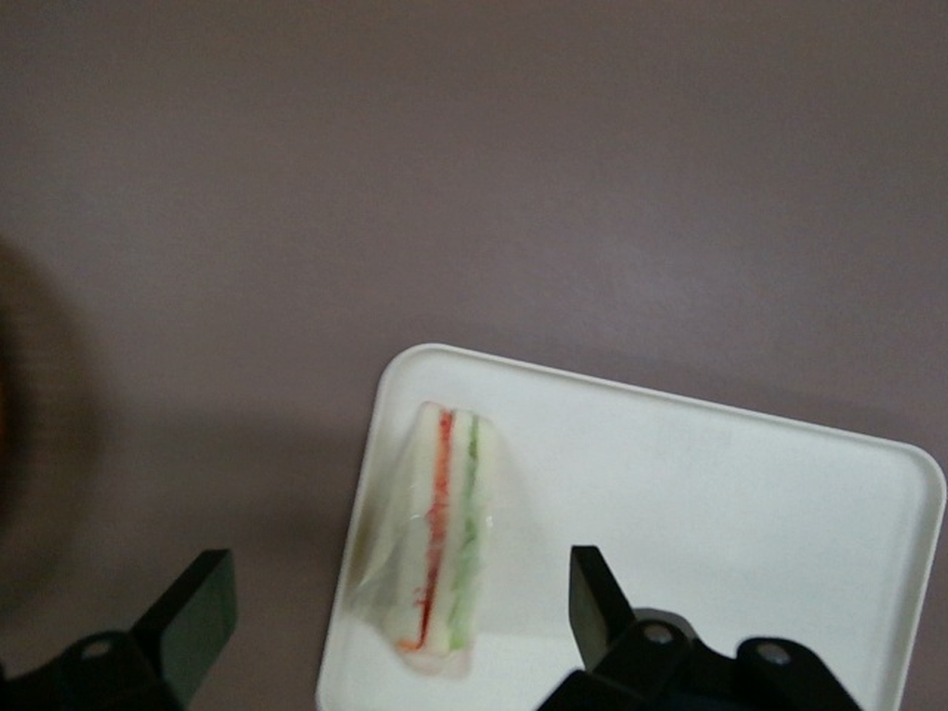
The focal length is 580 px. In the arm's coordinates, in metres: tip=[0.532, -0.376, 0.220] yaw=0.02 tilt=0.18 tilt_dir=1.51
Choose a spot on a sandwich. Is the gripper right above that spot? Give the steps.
Sandwich: pixel (443, 541)
Spot straight below the gripper: (452, 449)
Gap right in the picture ~ -0.006 m
Gap up in the picture ~ -0.058 m
Picture right, in the arm's axes = (cos(yaw), sin(yaw)) = (cos(0.02), sin(0.02)) = (1.000, 0.020)
Picture up, in the arm's axes = (-sin(yaw), cos(yaw)) = (-0.020, 1.000)
Move = gap right * picture right + gap up * picture up = -0.006 * (1.000, 0.020) + (-0.058) * (-0.020, 1.000) = (-0.005, -0.058) m
Target = tip + move = (0.532, -0.376) + (-0.005, -0.058) = (0.527, -0.434) m
Length of the move = sqrt((-0.005)**2 + (-0.058)**2) = 0.058 m
Lined up (within 0.02 m)? 0.058 >= 0.02, so no
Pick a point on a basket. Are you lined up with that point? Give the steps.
Basket: pixel (17, 430)
Spot straight below the gripper: (452, 449)
Gap right in the picture ~ -0.282 m
Gap up in the picture ~ 0.016 m
Picture right, in the arm's axes = (cos(yaw), sin(yaw)) = (cos(0.02), sin(0.02)) = (1.000, 0.020)
Picture up, in the arm's axes = (-sin(yaw), cos(yaw)) = (-0.020, 1.000)
Move = gap right * picture right + gap up * picture up = -0.282 * (1.000, 0.020) + 0.016 * (-0.020, 1.000) = (-0.282, 0.010) m
Target = tip + move = (0.532, -0.376) + (-0.282, 0.010) = (0.250, -0.366) m
Length of the move = sqrt((-0.282)**2 + 0.010**2) = 0.282 m
Lined up (within 0.02 m)? 0.282 >= 0.02, so no
